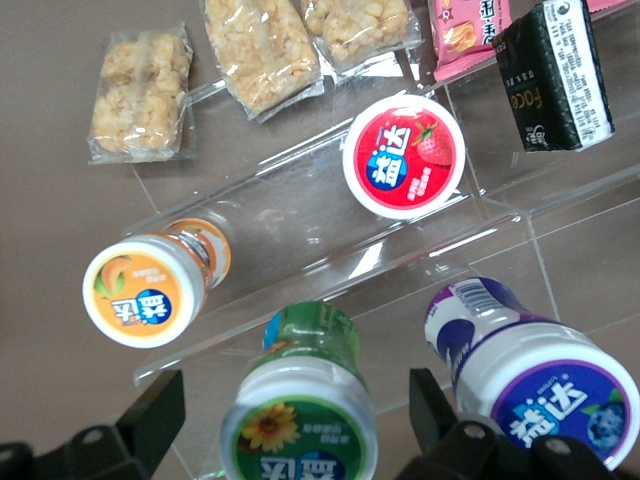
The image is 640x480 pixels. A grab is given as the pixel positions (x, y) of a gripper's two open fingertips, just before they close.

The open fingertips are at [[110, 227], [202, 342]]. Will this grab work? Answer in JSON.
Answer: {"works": true}

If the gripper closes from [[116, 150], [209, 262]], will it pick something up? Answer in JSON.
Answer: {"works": false, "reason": "finger_hits_object"}

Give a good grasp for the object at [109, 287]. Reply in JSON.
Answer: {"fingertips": [[123, 222], [204, 335]]}

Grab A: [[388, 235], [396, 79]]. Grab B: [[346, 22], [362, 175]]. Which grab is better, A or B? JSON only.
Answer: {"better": "A", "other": "finger_hits_object"}

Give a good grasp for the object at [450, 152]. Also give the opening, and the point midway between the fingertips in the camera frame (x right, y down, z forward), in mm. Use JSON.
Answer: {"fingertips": [[383, 83], [402, 232]], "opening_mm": 77, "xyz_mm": [36, -42, 200]}

